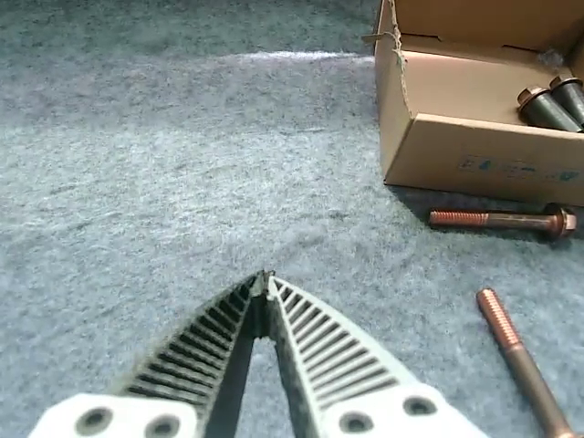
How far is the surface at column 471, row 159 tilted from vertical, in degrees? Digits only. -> 2
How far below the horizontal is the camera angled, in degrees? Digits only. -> 57
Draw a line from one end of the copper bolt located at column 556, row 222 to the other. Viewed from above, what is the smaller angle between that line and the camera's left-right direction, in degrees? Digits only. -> 1
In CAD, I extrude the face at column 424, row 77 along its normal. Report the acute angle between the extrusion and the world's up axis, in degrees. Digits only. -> 1
